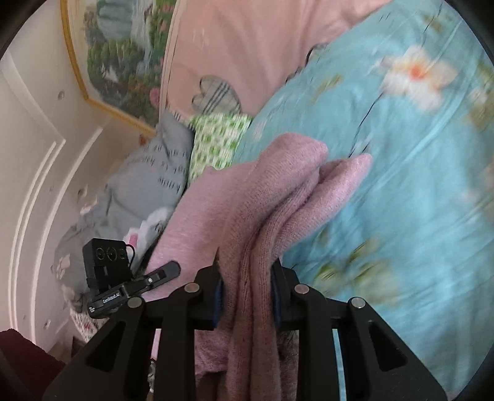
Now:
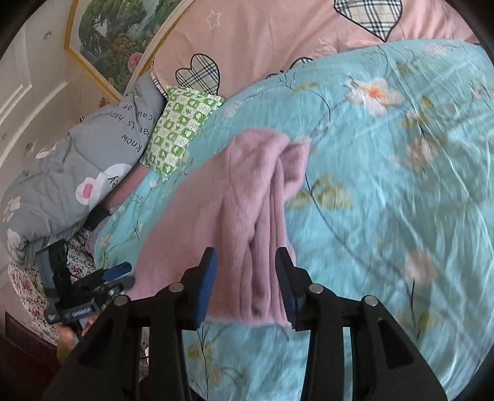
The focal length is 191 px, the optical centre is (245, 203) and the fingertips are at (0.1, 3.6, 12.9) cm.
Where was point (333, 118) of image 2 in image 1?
[373, 127]
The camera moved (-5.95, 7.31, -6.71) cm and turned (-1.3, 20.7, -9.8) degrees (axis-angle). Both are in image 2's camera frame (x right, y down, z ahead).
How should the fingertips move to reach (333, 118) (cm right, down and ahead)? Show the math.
Match in image 1: (373, 127)
Lens distortion: too large to triangulate
Estimated depth ≈ 26.5 cm
Right of the camera ≈ 14.5 cm
Down from the camera ≈ -13.9 cm
Offset = (right, down, depth) - fingertips = (14.5, -13.9, 26.5) - (0.1, 3.6, 12.9) = (14.4, -17.5, 13.6) cm
Between the fingers? no
